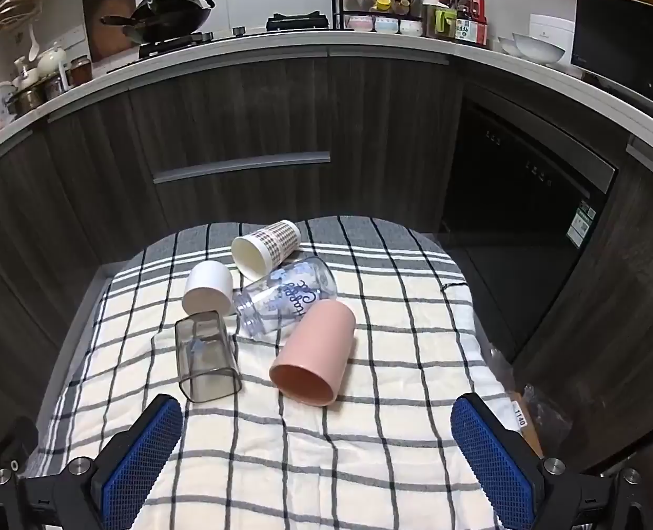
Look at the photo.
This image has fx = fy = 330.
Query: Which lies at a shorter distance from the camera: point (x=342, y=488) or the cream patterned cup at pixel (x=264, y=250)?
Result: Looks like point (x=342, y=488).
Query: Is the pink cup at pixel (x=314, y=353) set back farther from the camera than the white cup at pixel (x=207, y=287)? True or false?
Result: false
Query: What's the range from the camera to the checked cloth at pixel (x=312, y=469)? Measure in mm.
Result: It's 274 millimetres away.
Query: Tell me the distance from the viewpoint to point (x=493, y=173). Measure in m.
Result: Roughly 0.759 metres.
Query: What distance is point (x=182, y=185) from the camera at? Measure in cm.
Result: About 98.7 centimetres.
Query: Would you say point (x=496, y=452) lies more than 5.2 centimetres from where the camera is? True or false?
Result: true
